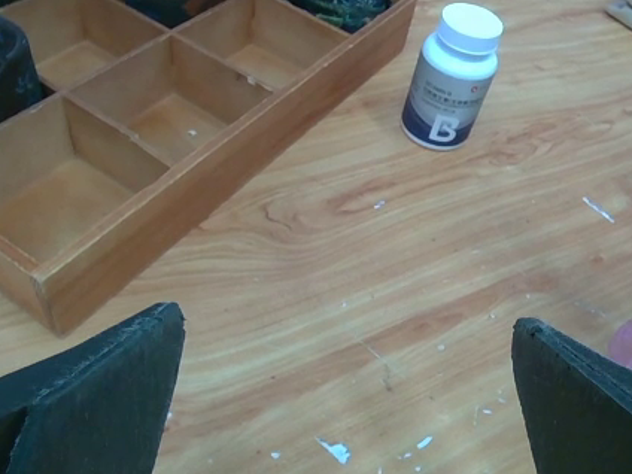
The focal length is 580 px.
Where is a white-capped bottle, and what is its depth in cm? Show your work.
Location: (456, 64)
Endpoints: (422, 145), (481, 8)
Size in pixels = √((481 − 422)² + (145 − 8)²) = 149 px
Real size ≈ 9.4 cm
Depth = focal length × real size / size in pixels = 580 × 9.4 / 149 = 36.6 cm
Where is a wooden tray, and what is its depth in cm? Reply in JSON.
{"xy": [158, 119], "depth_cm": 37.4}
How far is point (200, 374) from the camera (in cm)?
27.8
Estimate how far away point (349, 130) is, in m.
0.407
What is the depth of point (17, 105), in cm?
29.3
